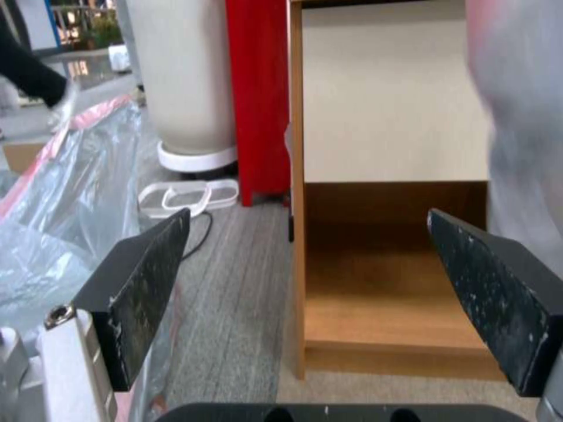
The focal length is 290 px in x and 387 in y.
Estimate how far the point near 182,76 lies from the point near 257,94 in the physical scene. (in cm) Answer in JSON.
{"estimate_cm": 26.3}
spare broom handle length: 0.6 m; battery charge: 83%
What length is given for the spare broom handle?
The spare broom handle's length is given as 0.6 m.
Work out whether the point near 257,94 or the point at 470,294 is the more distant one. Answer in JSON.
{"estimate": "point near 257,94"}
How much distance separates the camera from the point at 241,226, in cm? Answer in JSON.
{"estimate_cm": 86.0}
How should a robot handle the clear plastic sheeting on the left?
Pinch a loose fold of it and lift slowly so that it doesn't tear or snag.
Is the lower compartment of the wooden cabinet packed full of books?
No, the lower compartment of the cabinet looks empty.
please estimate depth for the point near 182,76
(in cm) Answer in JSON.
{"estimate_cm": 90.3}
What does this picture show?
Two dark gripper fingers are held open in front of a wooden cabinet with a pale panel, with a red upright object, a large whitish container and clear plastic sheeting nearby.
